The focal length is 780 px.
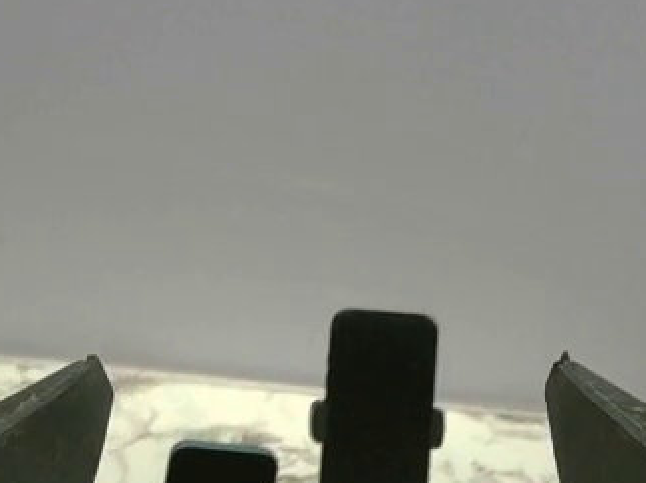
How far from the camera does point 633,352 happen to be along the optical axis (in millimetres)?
883

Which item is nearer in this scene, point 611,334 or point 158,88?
point 158,88

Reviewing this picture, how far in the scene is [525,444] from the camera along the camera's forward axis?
2.775 ft

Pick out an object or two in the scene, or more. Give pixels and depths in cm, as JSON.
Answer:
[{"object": "glossy slab phone", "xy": [378, 424], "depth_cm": 48.8}]

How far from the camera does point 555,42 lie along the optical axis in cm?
67.3

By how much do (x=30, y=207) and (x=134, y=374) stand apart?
199 mm

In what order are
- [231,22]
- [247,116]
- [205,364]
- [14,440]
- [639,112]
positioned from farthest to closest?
[205,364] → [639,112] → [247,116] → [231,22] → [14,440]

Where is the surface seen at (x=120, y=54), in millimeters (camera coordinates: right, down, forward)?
(-160, -147, 632)

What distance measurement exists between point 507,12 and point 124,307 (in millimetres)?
442

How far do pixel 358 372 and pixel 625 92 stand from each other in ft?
1.309

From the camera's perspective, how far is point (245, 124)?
2.220 feet

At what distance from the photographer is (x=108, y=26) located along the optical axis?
61.9 centimetres

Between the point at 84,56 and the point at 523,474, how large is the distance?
586 mm

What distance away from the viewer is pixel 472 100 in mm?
691

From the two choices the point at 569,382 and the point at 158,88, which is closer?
the point at 569,382

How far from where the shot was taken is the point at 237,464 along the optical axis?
1.615ft

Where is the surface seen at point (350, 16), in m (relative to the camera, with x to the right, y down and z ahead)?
(0.023, -0.181, 0.639)

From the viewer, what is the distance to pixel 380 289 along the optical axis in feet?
2.583
